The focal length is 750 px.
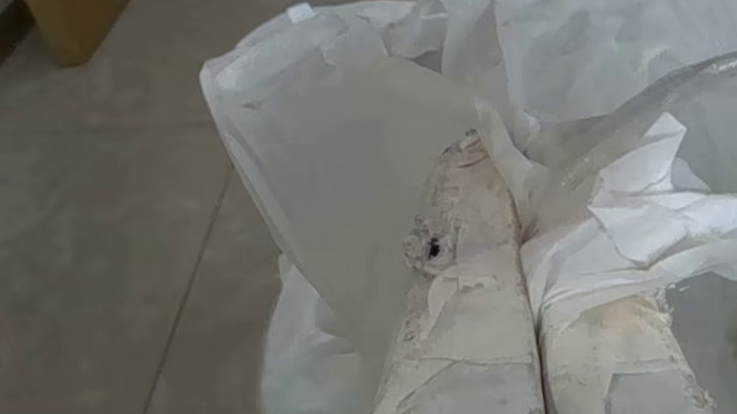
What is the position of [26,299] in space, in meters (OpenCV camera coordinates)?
(-0.493, 0.135, 1.153)

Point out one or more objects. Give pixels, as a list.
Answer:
- trash bag (634, 116)

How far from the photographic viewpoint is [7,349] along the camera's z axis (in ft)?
3.56

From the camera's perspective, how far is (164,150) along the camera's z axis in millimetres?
1365

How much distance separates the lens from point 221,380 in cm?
99.0

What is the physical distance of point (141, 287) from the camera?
3.710ft

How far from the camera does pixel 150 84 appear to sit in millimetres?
1527

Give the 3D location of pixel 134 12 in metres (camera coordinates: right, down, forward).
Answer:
(-0.523, -0.440, 1.761)

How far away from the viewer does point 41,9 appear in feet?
4.99

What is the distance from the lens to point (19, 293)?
45.80 inches

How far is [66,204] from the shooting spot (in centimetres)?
129.7
